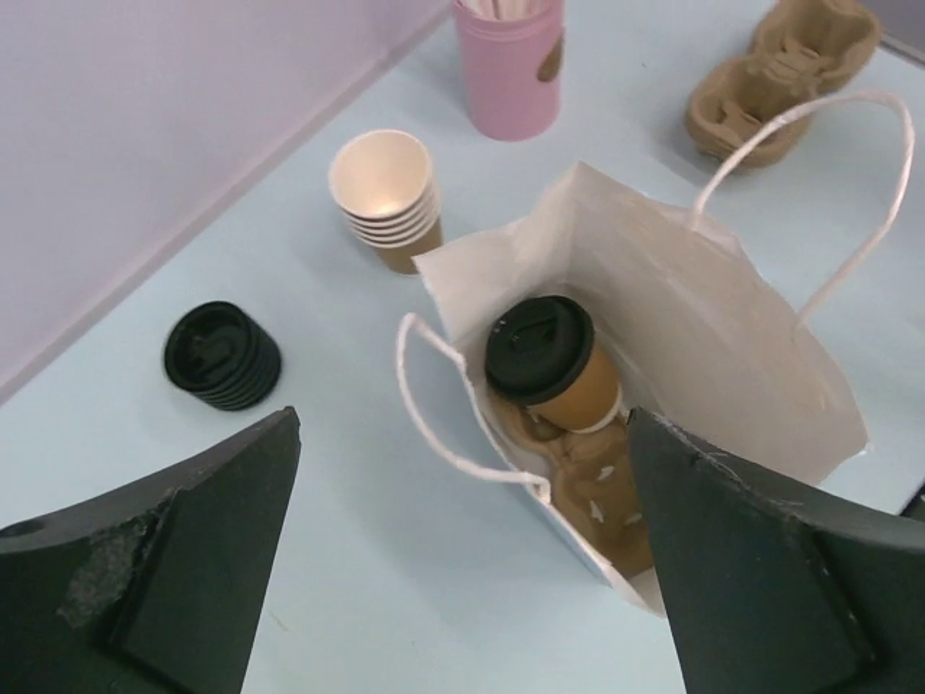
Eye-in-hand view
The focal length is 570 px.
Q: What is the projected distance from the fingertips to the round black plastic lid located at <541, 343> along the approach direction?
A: ~0.177 meters
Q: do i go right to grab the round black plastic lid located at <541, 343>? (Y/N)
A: Y
